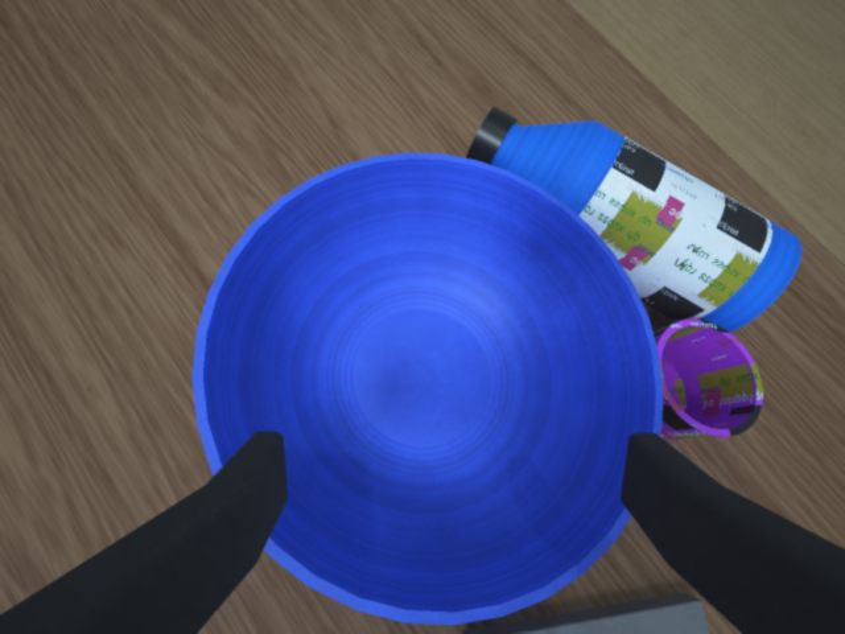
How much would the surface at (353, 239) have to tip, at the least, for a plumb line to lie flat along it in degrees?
33°
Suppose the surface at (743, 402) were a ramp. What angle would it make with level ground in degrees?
90°
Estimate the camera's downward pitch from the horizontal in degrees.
69°
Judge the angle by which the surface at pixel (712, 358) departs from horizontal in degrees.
90°
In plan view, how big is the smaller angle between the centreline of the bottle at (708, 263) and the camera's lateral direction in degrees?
30°
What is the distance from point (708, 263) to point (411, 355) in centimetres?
14 cm
